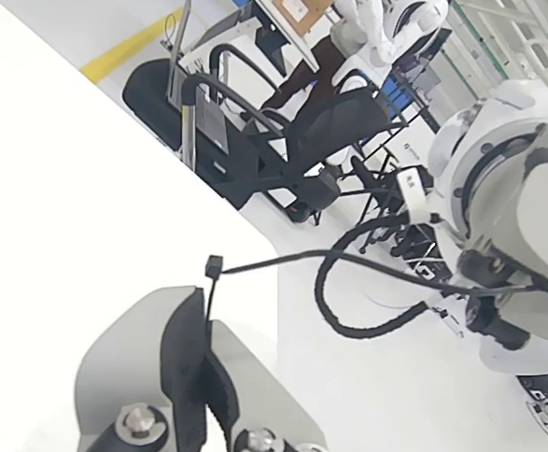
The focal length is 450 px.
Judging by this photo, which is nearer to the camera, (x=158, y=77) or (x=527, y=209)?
(x=527, y=209)

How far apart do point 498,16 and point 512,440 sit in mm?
4588

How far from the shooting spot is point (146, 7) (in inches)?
139.39

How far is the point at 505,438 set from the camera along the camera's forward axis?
11.699 ft

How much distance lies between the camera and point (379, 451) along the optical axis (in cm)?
212.7

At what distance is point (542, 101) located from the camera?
29.3 cm

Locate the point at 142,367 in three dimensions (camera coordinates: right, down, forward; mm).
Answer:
(-29, 31, 94)

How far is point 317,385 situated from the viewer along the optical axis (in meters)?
2.077

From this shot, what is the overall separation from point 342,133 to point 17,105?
3.384 ft

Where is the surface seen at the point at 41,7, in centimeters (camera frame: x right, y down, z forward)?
(-113.7, -107.9, 225.0)

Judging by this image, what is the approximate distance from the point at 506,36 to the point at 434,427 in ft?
15.697

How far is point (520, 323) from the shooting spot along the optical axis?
0.160m

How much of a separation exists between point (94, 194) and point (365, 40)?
2431 mm

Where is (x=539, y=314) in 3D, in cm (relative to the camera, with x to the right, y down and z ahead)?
(8.3, 2.8, 14.9)

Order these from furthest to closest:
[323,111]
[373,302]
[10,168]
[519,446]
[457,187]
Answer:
[519,446], [373,302], [323,111], [10,168], [457,187]

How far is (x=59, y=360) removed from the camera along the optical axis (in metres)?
0.299

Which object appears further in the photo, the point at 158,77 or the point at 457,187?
the point at 158,77

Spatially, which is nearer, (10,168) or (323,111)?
(10,168)

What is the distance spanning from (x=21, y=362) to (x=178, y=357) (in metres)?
0.231

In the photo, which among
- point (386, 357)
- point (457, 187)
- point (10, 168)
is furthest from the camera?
point (386, 357)

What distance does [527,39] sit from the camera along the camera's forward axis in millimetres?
5745

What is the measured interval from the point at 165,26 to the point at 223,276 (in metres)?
3.437

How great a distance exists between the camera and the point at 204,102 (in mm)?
1377
